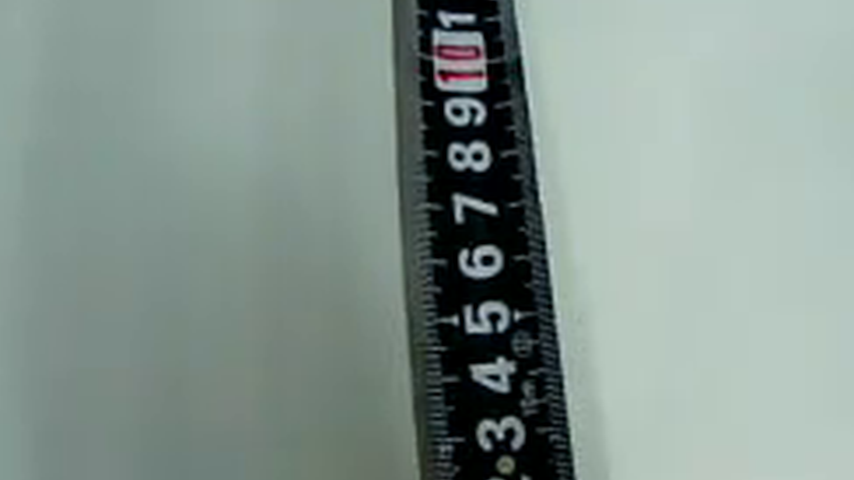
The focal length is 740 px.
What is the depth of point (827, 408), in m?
0.13
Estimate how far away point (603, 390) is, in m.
0.14
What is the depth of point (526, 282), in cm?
12.7
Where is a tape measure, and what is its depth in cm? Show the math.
Pixel: (481, 289)
Edges: (408, 162), (529, 147)
Apparent size = sqrt((529 - 408)**2 + (162 - 147)**2) = 122 px
Actual size ~ 2.2 cm
Distance = focal length * actual size / apparent size = 740 * 2.2 / 122 = 13.3 cm
